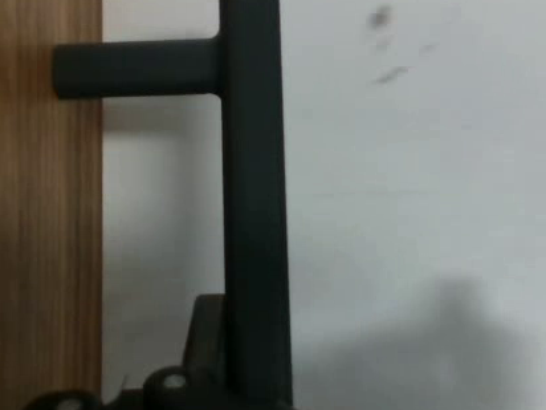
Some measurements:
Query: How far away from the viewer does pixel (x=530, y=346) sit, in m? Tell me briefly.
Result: The depth of pixel (x=530, y=346) is 0.244 m.
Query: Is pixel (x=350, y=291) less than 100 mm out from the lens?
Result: nope
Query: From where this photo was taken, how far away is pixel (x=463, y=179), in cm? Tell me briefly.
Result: The camera is separated from pixel (x=463, y=179) by 25.3 cm.
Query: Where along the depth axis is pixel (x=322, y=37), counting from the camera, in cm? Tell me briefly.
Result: The camera is separated from pixel (x=322, y=37) by 26.3 cm.
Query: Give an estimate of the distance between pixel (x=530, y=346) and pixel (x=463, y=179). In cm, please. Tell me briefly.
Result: The vector from pixel (x=530, y=346) to pixel (x=463, y=179) has a length of 5.5 cm.
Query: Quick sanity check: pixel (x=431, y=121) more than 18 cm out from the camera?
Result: yep
